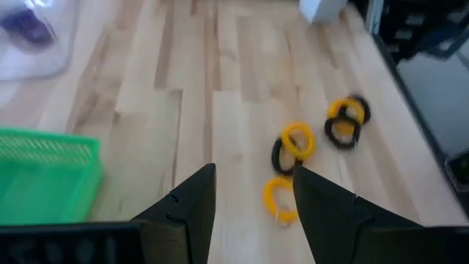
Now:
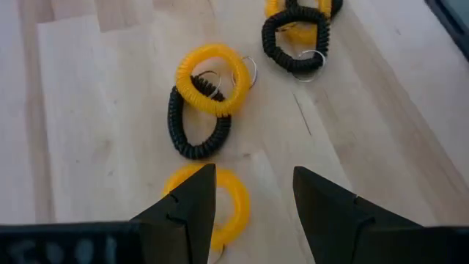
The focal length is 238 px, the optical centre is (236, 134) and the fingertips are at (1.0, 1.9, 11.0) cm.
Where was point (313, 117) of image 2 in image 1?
[344, 173]
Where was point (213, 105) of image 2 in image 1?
[297, 151]
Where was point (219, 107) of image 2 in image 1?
[298, 153]
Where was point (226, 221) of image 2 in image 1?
[292, 209]
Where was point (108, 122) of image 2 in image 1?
[241, 146]
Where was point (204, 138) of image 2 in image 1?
[288, 167]
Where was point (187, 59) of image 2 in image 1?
[287, 126]
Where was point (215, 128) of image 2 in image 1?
[295, 163]
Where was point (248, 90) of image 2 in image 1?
[313, 150]
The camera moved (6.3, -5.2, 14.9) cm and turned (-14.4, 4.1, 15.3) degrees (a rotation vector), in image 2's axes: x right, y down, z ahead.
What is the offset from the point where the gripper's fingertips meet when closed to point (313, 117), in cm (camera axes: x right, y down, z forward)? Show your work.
In image 1: (344, 173)
Lens distortion: small
Corrected for the turn = (344, 173) rotated by (14.4, -4.1, -15.3) degrees = (323, 86)
Parallax in y = 86 - 117 = -31 px
Pixels from centre = 86 - 134 = -48 px
Depth = (focal length × move down - pixels from centre × move ahead) / parallax = (238 × (-5.2) - (-48) × 14.9) / (-31) = (-1237.6 - (-715.2)) / (-31) = -522.4 / (-31) = 16.9 cm
Right of the camera = (x - centre x) × depth / focal length = (313 - 236) × 16.9 / 238 = 5.5 cm
Down from the camera = (y - centre y) × depth / focal length = (117 - 134) × 16.9 / 238 = -1.2 cm
From the fingertips = (right, down, depth) - fingertips = (5.5, -1.2, 16.9) - (1.0, 1.9, 11.0) = (4.5, -3.1, 5.9) cm
Between the fingers? no
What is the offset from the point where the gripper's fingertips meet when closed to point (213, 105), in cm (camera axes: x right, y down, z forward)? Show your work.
In image 1: (297, 151)
Lens distortion: small
Corrected for the turn = (297, 151) rotated by (14.4, -4.1, -15.3) degrees = (275, 77)
Parallax in x = 275 - 213 = 62 px
Pixels from centre = 275 - 236 = 39 px
Depth = (focal length × move right - pixels from centre × move ahead) / parallax = (238 × 6.3 - 39 × 14.9) / 62 = (1499.4 - 581.1) / 62 = 918.3 / 62 = 14.8 cm
Right of the camera = (x - centre x) × depth / focal length = (213 - 236) × 14.8 / 238 = -1.4 cm
Down from the camera = (y - centre y) × depth / focal length = (105 - 134) × 14.8 / 238 = -1.8 cm
From the fingertips = (right, down, depth) - fingertips = (-1.4, -1.8, 14.8) - (1.0, 1.9, 11.0) = (-2.4, -3.7, 3.8) cm
Between the fingers? no
